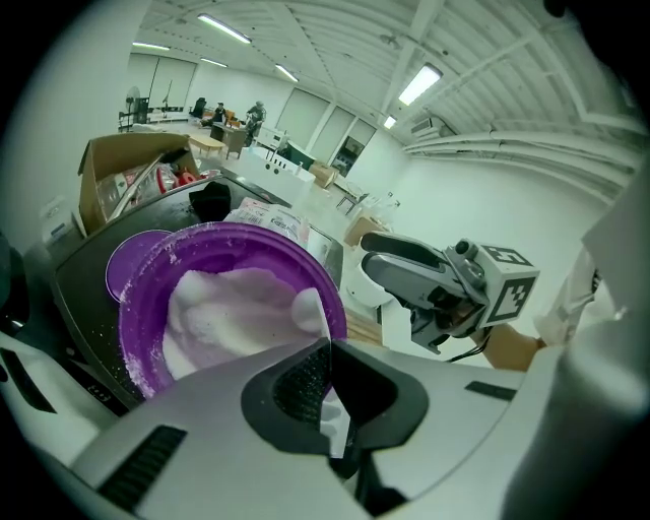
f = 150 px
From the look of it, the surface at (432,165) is 274.7 cm from the camera.
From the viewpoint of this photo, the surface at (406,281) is 12.7 cm away.
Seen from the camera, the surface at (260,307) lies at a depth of 15.5 cm.
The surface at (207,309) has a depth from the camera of 11.9 cm.
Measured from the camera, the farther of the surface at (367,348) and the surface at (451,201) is the surface at (451,201).
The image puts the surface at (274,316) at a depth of 15.4 cm.
